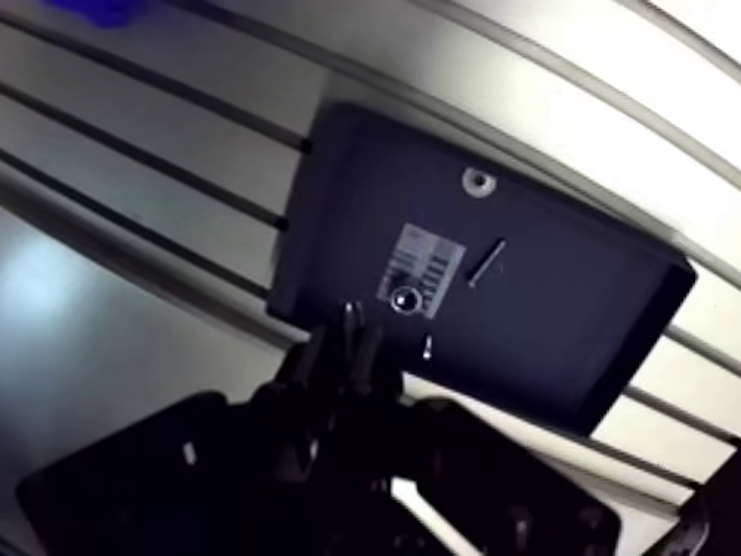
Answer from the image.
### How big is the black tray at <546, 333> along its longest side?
about 21.4 cm

